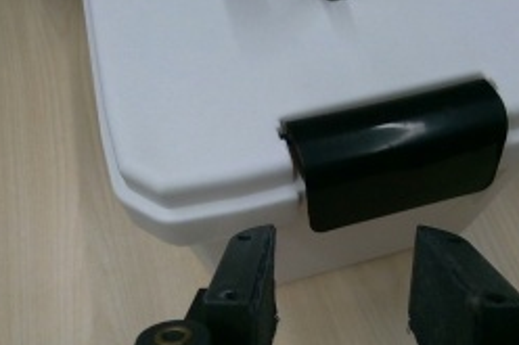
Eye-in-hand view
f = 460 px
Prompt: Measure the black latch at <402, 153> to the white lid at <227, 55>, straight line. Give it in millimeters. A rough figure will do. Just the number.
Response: 66

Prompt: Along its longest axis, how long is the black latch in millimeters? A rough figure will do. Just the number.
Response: 66

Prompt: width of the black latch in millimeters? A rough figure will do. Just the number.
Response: 36

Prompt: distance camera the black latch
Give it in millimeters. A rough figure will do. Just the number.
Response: 139

